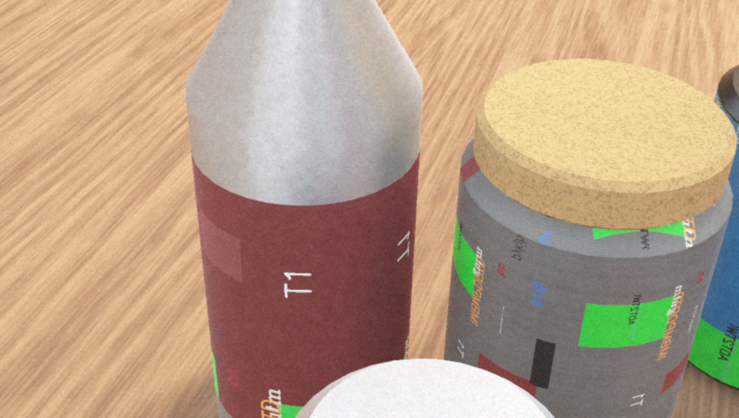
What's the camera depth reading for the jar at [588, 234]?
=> 24.8 centimeters
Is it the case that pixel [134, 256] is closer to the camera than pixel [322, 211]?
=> No
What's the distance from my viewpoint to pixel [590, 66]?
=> 28.8 centimeters
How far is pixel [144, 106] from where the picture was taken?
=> 52.9 centimeters
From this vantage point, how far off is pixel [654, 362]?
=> 27.3 centimeters
